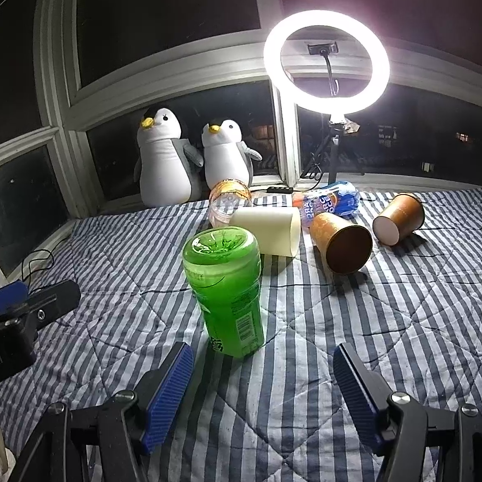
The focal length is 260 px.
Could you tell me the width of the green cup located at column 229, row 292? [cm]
5.6
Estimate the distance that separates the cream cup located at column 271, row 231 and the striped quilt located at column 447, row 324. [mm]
267
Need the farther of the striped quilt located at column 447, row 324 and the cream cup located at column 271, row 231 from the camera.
cream cup
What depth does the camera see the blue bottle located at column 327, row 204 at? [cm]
43.0
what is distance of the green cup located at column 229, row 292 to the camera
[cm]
20.5
